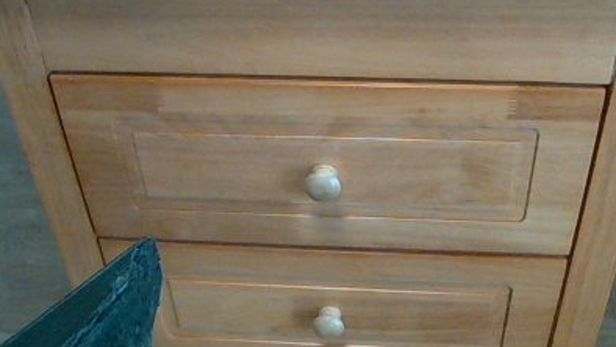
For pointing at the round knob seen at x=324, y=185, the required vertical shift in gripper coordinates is down.
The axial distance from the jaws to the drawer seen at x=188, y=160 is 12 inches.
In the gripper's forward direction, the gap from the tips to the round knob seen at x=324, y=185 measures 11 inches.
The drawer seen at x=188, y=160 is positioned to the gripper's left.
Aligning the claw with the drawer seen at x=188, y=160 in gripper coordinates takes 5 inches to the left and 7 inches down.
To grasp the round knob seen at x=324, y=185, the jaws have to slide left.
